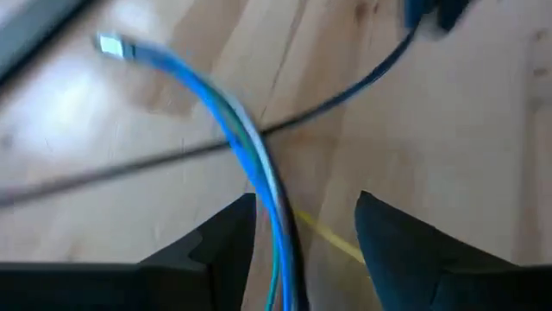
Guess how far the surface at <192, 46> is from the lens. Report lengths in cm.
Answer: 18.6 cm
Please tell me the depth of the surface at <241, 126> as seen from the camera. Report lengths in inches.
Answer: 6.1 in
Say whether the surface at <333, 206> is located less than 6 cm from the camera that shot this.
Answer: no
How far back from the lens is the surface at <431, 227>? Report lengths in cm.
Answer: 7.6 cm
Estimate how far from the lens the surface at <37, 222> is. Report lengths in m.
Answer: 0.147 m
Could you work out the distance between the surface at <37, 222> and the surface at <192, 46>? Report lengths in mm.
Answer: 135 mm
